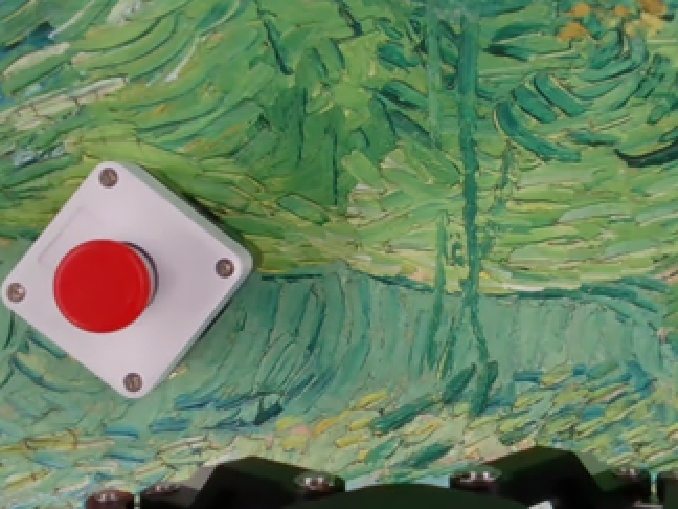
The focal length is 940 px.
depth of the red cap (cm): 35
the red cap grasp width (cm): 4
